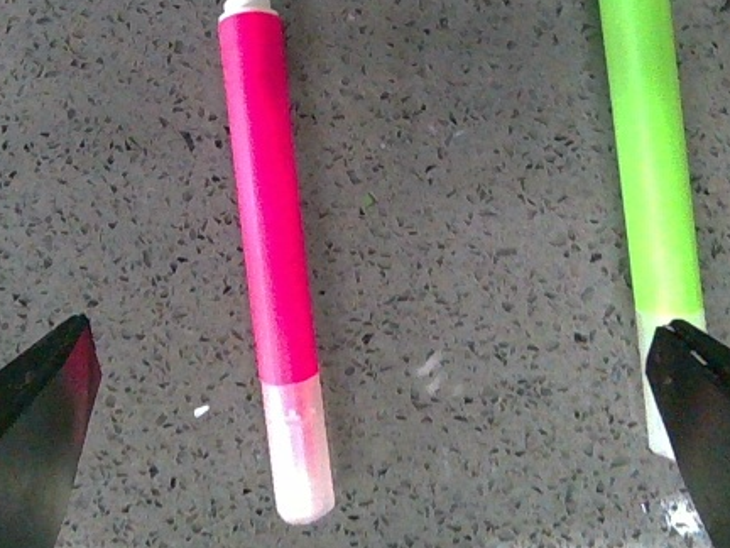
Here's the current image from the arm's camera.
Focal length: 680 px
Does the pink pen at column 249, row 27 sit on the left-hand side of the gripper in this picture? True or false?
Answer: True.
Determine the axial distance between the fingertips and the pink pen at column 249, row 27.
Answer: Looks like 8.4 centimetres.
